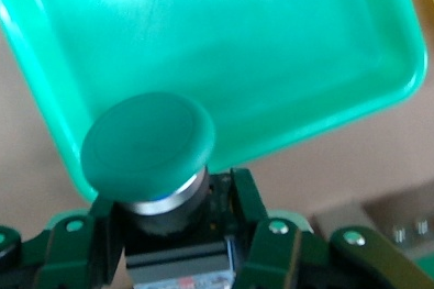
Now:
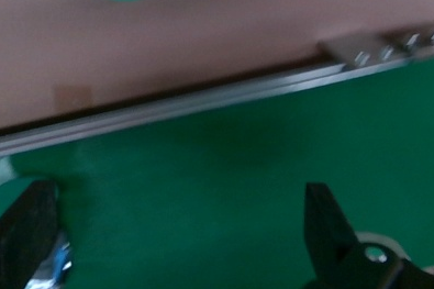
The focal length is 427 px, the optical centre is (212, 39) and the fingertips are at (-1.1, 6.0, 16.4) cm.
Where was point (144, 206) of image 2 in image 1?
out of view
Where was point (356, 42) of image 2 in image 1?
[347, 222]
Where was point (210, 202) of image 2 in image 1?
out of view
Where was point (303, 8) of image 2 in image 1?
[294, 185]
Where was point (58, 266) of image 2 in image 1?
out of view
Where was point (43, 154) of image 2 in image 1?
out of view
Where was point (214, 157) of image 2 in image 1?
out of view
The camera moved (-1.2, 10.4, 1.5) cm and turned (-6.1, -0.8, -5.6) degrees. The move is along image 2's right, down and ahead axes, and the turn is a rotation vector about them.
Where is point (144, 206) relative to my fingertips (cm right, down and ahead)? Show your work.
Match in image 1: out of view, so can't triangulate
Depth by eye ~ 26.7 cm
Right of the camera ~ -4.3 cm
Down from the camera ~ 10.6 cm
Offset = (right, down, depth) - fingertips = (-4.3, 10.6, 26.7) - (-1.1, 6.0, 16.4) = (-3.2, 4.6, 10.3) cm
Between the fingers? no
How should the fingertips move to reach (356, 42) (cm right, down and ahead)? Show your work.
Match in image 1: (347, 222)
Lens distortion: small
Without the rotation = (347, 222) rotated by (6.1, 0.8, 5.6) degrees = (332, 183)
Disparity in y = 183 - 42 = 141 px
Pixels from centre = 183 - 39 = 144 px
Depth = (focal length * move down - pixels from centre * move ahead) / disparity = (427 * 10.4 - 144 * 1.5) / 141 = (4440.8 - 216) / 141 = 4224.8 / 141 = 30.0 cm
Right of the camera = (x - centre x) * depth / focal length = (356 - 212) * 30.0 / 427 = 10.1 cm
Down from the camera = (y - centre y) * depth / focal length = (42 - 39) * 30.0 / 427 = 0.2 cm
Offset = (right, down, depth) - fingertips = (10.1, 0.2, 30.0) - (-1.1, 6.0, 16.4) = (11.2, -5.8, 13.6) cm
Between the fingers? no
